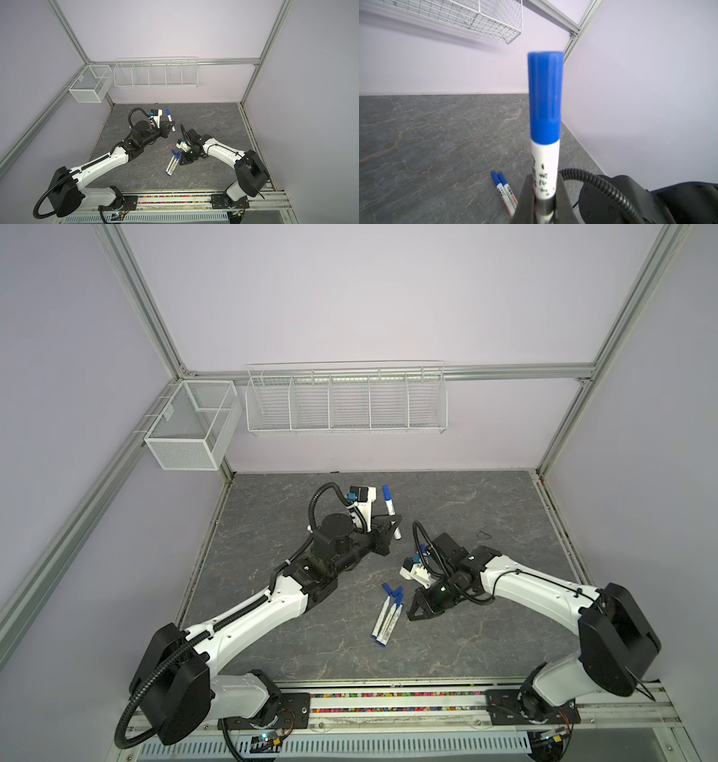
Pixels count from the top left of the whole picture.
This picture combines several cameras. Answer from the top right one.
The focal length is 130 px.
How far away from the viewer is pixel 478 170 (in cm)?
34.0

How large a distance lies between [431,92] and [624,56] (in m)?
0.774

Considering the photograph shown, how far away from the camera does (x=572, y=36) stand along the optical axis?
2.260ft

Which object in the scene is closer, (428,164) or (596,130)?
(428,164)

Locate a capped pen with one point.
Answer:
[545, 167]

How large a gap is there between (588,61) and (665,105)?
36.3 centimetres

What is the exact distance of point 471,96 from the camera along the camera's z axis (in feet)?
1.678

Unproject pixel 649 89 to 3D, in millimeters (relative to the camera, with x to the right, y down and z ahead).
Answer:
(434, -77, 504)

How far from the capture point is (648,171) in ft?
1.705

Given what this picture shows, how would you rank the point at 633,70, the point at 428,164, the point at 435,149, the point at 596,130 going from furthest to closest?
the point at 596,130
the point at 633,70
the point at 435,149
the point at 428,164

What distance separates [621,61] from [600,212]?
60.3cm

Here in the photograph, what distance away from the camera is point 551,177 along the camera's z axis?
64 mm

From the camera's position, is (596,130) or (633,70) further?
(596,130)

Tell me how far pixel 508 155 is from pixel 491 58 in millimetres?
352

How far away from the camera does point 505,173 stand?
36.9 centimetres

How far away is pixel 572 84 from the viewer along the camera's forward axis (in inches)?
28.86

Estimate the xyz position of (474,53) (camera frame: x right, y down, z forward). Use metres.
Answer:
(-0.237, -0.191, 0.449)

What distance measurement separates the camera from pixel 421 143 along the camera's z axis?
0.319m
